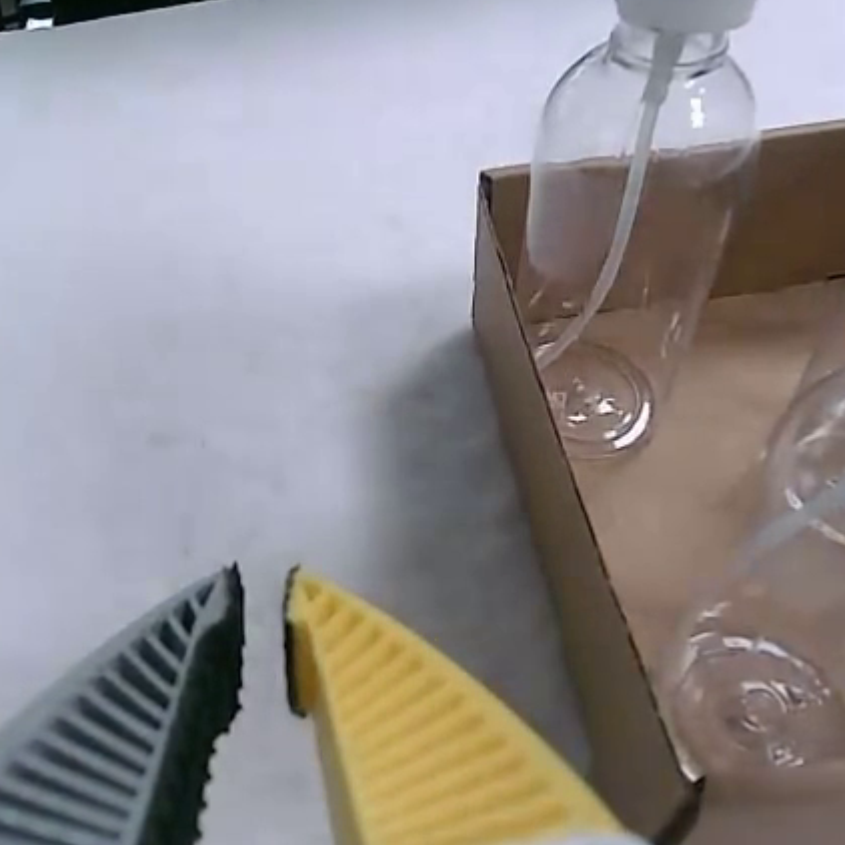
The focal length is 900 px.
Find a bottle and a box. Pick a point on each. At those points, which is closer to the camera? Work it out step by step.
Bottle: pixel (647, 135), depth ≈ 16.5 cm
Box: pixel (623, 527), depth ≈ 21.3 cm
Depths: 16.5 < 21.3
Closer to the camera: bottle
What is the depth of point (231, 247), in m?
0.292
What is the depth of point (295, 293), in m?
0.275
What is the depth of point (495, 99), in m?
0.322
